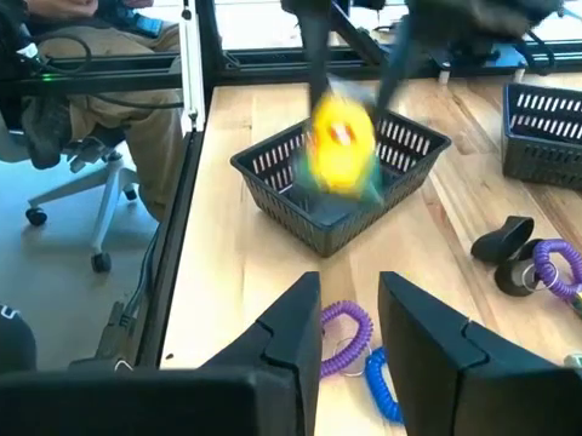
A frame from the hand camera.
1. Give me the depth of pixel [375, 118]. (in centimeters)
20.2 centimeters
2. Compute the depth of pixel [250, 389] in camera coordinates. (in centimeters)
3.5 centimeters
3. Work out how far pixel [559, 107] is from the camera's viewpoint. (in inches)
15.4 inches
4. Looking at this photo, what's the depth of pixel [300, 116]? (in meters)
0.467 meters
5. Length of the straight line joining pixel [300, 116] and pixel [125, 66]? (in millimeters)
258 millimeters
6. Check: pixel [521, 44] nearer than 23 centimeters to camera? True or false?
false
